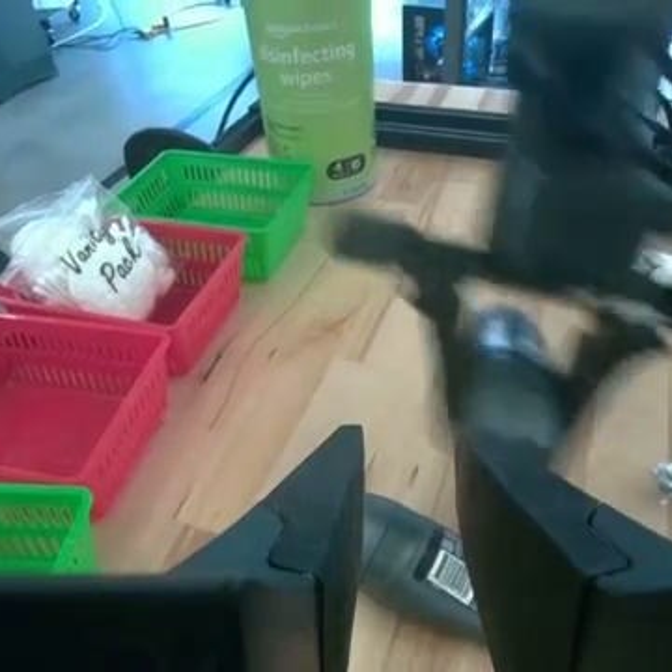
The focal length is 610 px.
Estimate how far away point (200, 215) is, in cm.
56.7
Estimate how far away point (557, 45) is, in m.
0.200
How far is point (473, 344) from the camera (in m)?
0.259
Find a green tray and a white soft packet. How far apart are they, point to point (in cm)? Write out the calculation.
Green tray: pixel (215, 189), depth ≈ 56.2 cm
White soft packet: pixel (90, 264), depth ≈ 41.5 cm
Difference in the image plane ≈ 10.2 cm
Depth difference = 56.2 - 41.5 = 14.7 cm
Straight-line distance = √(difference in the image plane² + depth difference²) = √(10.2² + 14.7²) = 17.9 cm
